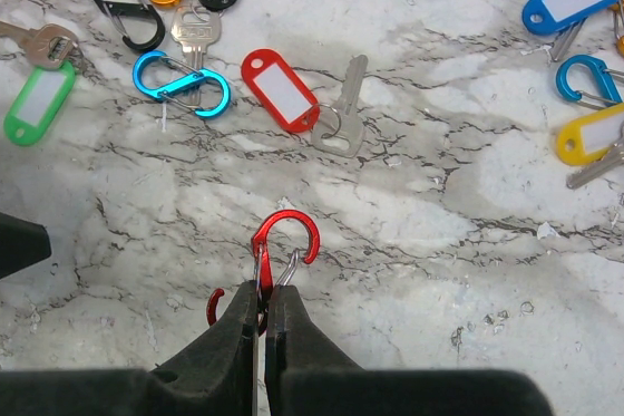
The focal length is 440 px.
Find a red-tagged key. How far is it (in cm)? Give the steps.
Location: (272, 80)
Edge pixels: (249, 53), (311, 127)
Span in the image = √((311 - 249)² + (127 - 53)²) = 97 px
Physical span ≈ 4.9 cm
Distance = focal length · physical span / span in the image = 440 · 4.9 / 97 = 22.2 cm
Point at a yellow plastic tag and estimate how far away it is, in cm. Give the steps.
Location: (587, 138)
Edge pixels: (594, 112), (608, 150)
Span in the image = √((608 - 594)² + (150 - 112)²) = 40 px
Physical span ≈ 2.0 cm
Distance = focal length · physical span / span in the image = 440 · 2.0 / 40 = 22.0 cm
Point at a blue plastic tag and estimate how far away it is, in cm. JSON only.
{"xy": [567, 2], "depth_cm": 21.2}
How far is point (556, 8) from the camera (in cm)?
21.3
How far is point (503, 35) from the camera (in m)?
0.218
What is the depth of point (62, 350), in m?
0.204
